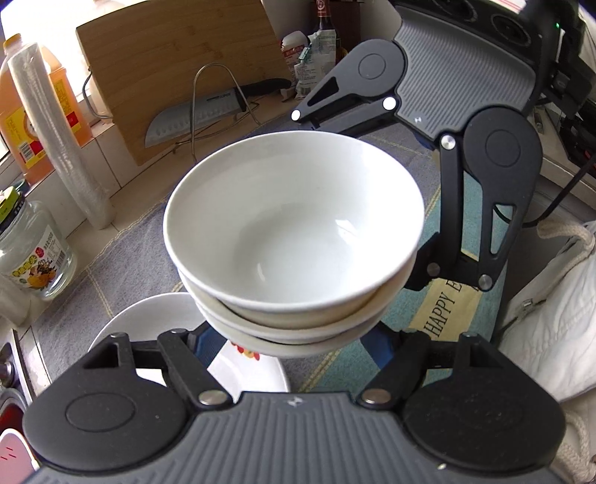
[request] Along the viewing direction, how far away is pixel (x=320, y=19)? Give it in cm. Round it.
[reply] 48
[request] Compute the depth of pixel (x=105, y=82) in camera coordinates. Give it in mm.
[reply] 271
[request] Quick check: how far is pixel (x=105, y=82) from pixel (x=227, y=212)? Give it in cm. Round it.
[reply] 34
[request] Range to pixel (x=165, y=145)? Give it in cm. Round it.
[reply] 37
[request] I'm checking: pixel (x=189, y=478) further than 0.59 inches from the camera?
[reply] Yes.
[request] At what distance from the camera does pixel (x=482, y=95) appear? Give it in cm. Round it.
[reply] 9
